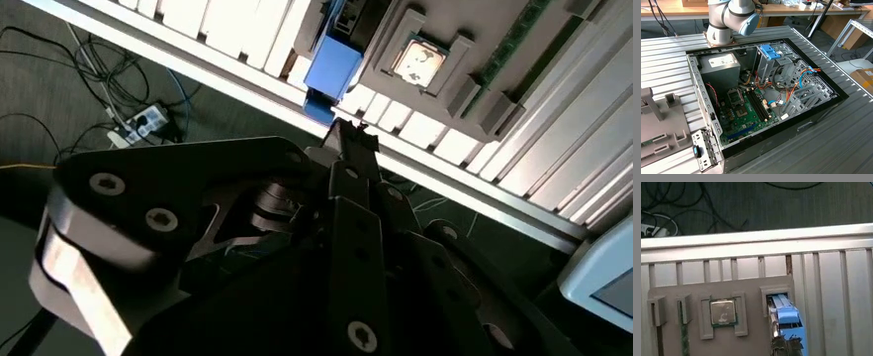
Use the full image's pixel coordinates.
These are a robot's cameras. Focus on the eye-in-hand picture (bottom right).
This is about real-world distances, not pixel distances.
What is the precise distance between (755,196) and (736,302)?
926 mm

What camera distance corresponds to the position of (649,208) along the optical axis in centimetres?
120.4

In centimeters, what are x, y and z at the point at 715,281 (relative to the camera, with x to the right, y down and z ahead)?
(-5.9, 1.8, 36.4)

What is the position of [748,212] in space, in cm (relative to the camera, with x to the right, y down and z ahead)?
(-4.3, -26.9, 119.5)

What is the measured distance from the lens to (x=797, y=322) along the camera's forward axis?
0.689 ft

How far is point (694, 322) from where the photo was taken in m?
0.362

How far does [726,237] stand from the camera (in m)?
0.367

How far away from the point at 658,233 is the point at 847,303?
1.029 metres

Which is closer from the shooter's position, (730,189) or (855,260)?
(855,260)

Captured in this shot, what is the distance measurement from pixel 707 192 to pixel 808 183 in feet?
1.584

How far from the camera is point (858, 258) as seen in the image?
14.50 inches

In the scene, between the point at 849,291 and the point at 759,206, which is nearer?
the point at 849,291

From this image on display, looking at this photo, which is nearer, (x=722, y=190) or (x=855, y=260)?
(x=855, y=260)

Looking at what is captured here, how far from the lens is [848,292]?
371 millimetres

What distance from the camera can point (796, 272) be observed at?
36.9 centimetres

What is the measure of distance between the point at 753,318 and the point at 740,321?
0.060ft

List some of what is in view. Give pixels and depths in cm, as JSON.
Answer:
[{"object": "square chip", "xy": [723, 313], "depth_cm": 35.1}, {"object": "disk", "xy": [786, 314], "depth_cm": 21.3}]

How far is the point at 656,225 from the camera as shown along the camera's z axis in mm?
1204
